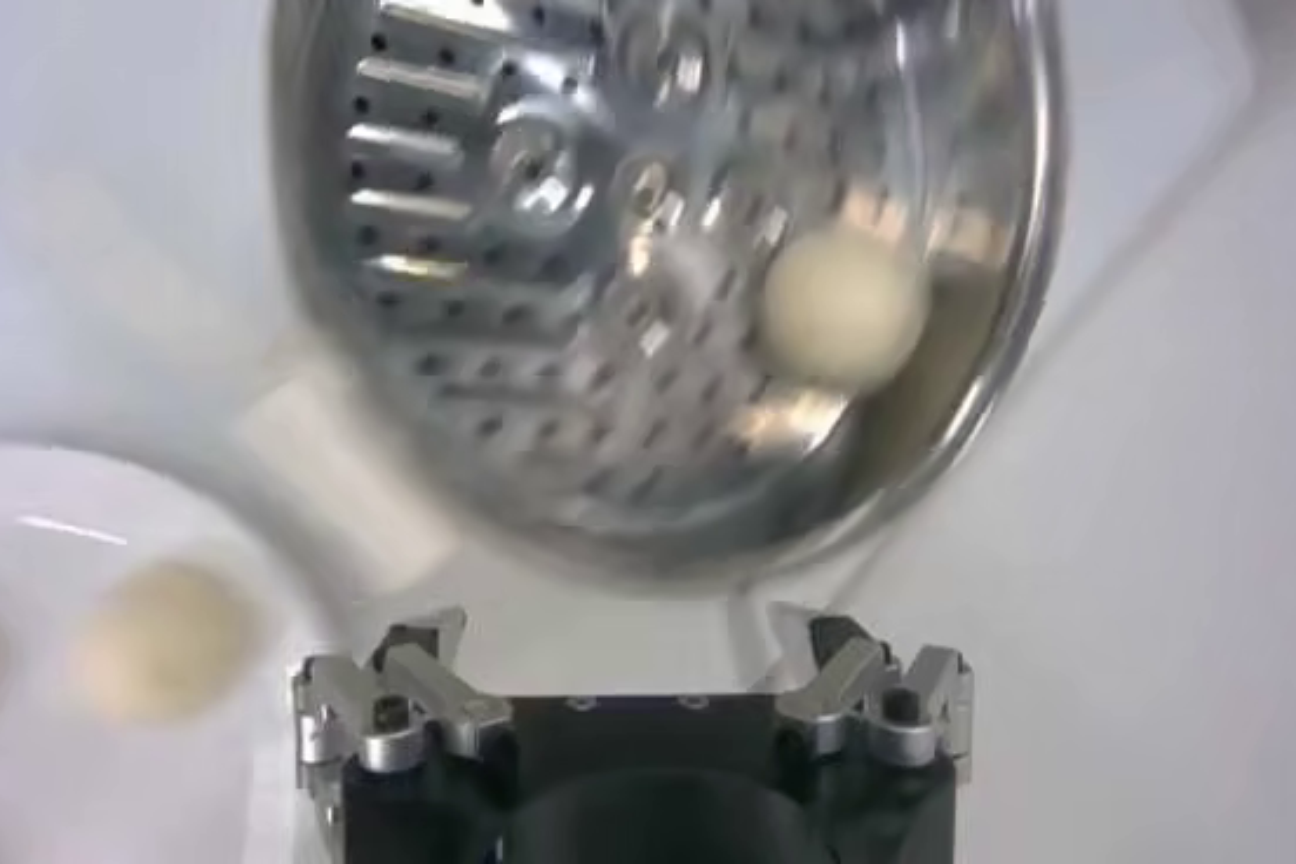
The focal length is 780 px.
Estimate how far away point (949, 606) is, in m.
0.529
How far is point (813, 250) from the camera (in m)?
0.328
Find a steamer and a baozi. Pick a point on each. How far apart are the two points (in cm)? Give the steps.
Steamer: at (534, 282), depth ≈ 30.9 cm
Baozi: at (846, 306), depth ≈ 31.7 cm
Difference across the image ≈ 12.7 cm
Depth difference = 31.7 − 30.9 = 0.8 cm
Straight-line distance = √(difference across the image² + depth difference²) = √(12.7² + 0.8²) = 12.7 cm
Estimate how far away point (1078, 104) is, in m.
0.537
